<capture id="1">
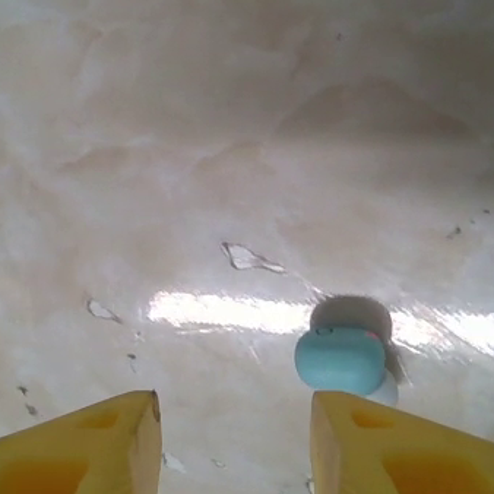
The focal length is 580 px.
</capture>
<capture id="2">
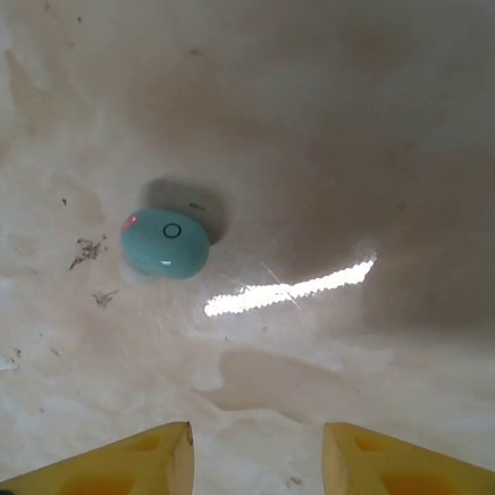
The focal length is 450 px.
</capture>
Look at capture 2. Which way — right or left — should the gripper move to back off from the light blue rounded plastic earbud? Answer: right
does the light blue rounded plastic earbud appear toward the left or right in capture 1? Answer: right
